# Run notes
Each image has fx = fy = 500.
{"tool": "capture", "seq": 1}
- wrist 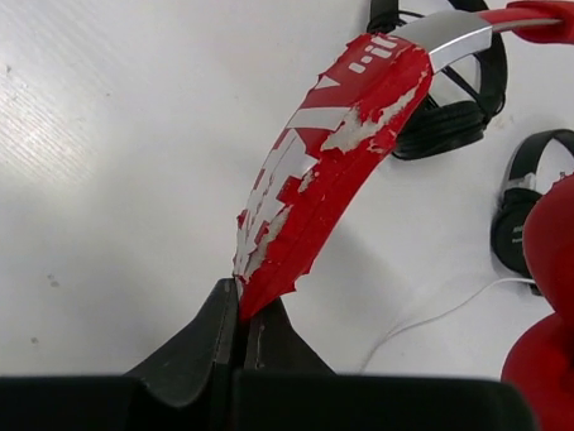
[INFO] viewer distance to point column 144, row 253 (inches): 13.4
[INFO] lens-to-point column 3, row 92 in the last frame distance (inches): 11.6
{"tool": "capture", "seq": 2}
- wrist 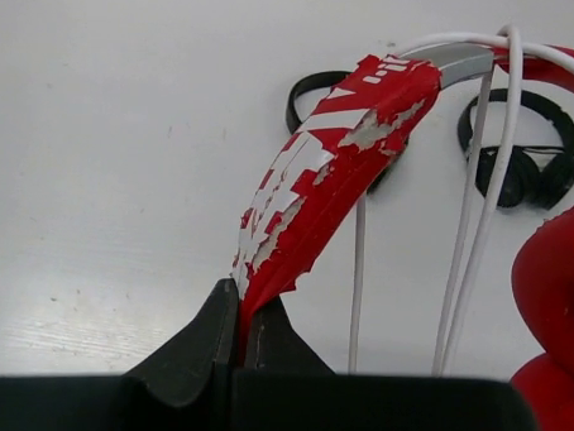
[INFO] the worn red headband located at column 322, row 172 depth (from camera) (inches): 4.3
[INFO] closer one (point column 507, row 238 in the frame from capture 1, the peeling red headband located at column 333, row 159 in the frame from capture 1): peeling red headband located at column 333, row 159 in the frame from capture 1
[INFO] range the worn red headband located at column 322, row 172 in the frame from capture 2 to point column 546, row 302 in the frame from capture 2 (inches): 5.1
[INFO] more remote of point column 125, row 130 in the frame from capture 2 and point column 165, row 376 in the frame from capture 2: point column 125, row 130 in the frame from capture 2
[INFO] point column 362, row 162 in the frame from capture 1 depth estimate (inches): 4.2
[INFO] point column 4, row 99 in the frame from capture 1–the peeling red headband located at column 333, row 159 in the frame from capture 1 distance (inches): 10.6
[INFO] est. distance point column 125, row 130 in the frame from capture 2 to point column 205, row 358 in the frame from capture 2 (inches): 21.2
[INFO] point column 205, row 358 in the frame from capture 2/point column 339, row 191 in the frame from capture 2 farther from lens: point column 339, row 191 in the frame from capture 2
